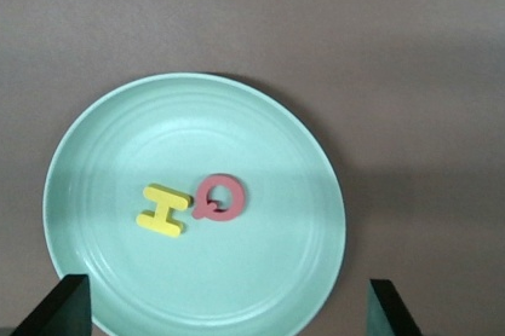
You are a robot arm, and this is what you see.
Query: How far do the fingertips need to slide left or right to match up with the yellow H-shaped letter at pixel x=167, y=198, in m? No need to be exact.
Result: Seen from the wrist camera, the yellow H-shaped letter at pixel x=167, y=198 is offset from the fingertips by 0.05 m left.
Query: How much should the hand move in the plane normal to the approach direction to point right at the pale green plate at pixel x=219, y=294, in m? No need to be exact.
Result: The alignment correction needed for the pale green plate at pixel x=219, y=294 in the tool frame is 0.02 m left and 0.07 m down.
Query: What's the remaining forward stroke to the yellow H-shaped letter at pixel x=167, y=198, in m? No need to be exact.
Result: Moving straight along its axis, the tool tip reaches the level of the yellow H-shaped letter at pixel x=167, y=198 after 0.15 m.
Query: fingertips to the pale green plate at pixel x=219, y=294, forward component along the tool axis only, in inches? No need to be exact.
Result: Projected onto the approach axis, the distance from the fingertips to the pale green plate at pixel x=219, y=294 comes to 6 in.
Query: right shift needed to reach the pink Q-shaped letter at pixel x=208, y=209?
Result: No
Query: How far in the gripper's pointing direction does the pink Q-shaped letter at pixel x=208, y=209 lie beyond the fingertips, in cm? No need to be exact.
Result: The remaining forward travel before the fingers are even with the pink Q-shaped letter at pixel x=208, y=209 is 15 cm.
